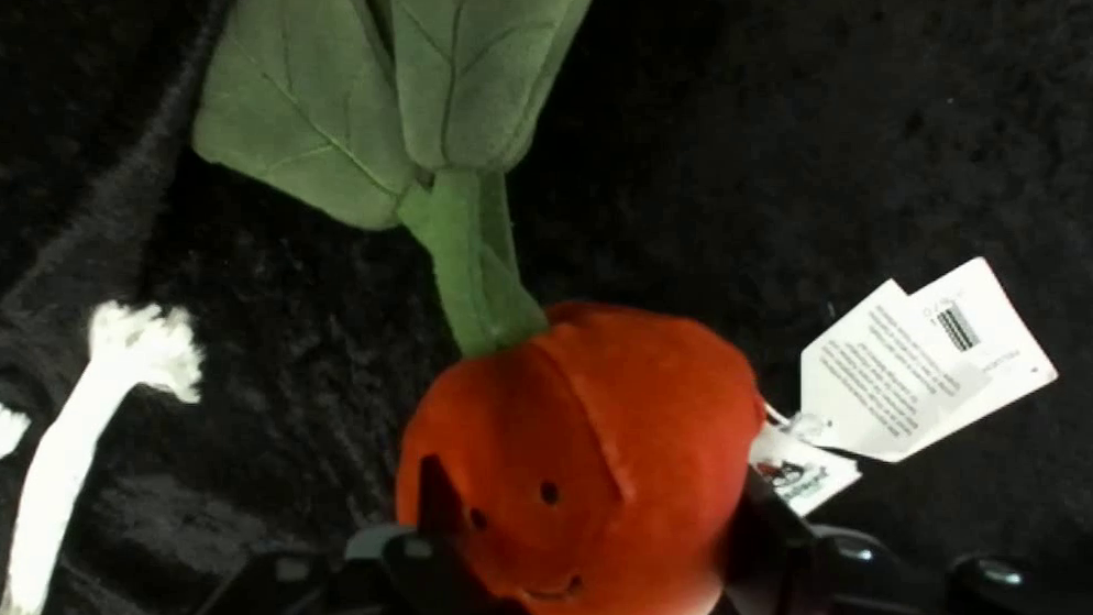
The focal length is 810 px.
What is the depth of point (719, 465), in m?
0.136
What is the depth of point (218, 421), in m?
0.220
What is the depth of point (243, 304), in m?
0.215
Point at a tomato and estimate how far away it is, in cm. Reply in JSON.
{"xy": [588, 428], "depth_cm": 13.3}
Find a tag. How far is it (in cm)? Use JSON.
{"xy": [891, 379], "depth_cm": 19.3}
